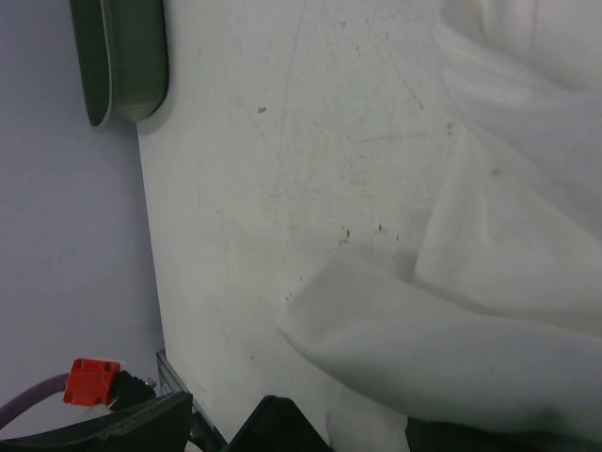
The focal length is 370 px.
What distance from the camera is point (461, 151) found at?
12.8 cm

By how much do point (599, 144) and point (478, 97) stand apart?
3.5cm

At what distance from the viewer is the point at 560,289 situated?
0.359 ft

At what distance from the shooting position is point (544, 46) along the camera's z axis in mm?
101

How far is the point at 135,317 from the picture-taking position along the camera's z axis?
65.0cm

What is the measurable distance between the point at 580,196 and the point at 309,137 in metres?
0.132

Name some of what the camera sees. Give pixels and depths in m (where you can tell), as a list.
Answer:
- white t-shirt (489, 312)
- tray (127, 56): 0.341 m

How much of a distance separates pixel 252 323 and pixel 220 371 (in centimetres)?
14.8

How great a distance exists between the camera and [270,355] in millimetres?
303

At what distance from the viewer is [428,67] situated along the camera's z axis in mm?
133

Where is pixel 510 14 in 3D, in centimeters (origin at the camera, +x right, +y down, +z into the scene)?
(6.1, -6.1, 10.6)

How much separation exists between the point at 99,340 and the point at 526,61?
699 millimetres

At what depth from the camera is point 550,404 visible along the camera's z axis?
82 mm

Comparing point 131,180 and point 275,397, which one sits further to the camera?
point 131,180

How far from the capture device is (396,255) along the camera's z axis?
165mm

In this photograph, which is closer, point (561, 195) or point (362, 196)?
point (561, 195)

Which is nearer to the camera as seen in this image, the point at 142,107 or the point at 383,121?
the point at 383,121

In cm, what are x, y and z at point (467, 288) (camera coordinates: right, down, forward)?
(6.3, 2.4, 13.6)
